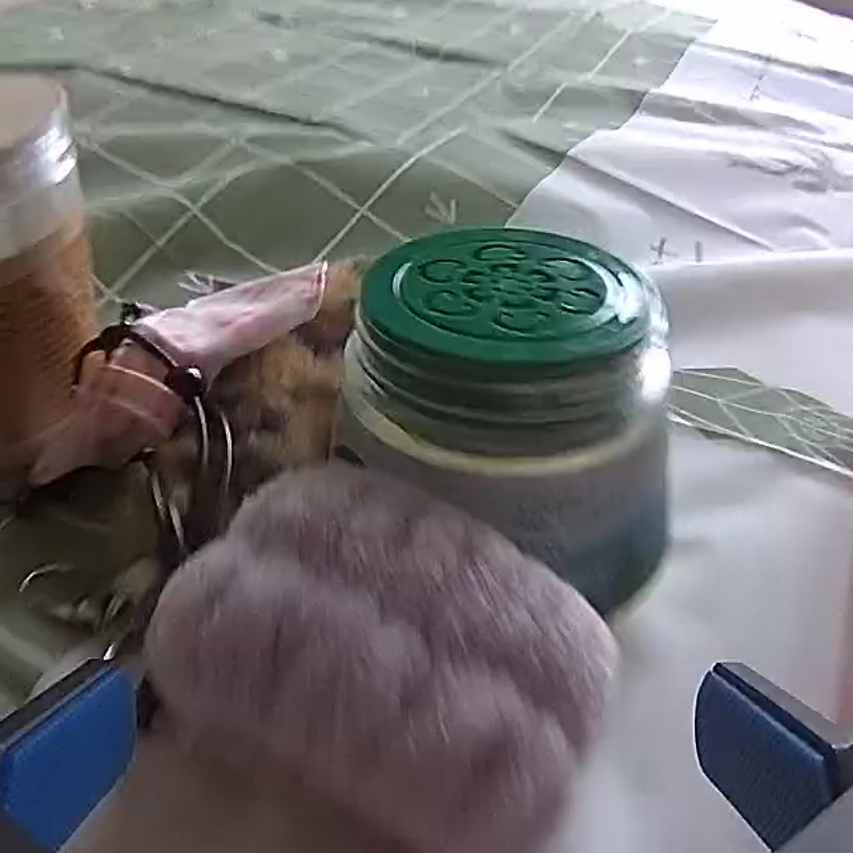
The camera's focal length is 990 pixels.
Question: So if the purple plush seen at (363,642) were to go to where the jar seen at (503,359) is, what's that move in the camera's left/right, up/down and forward/back? Answer in m. Use signs: + is right and down and forward.
Answer: (0.025, -0.048, 0.032)

Question: Is a finger opening of 0.1m wide enough for the purple plush?
Answer: yes

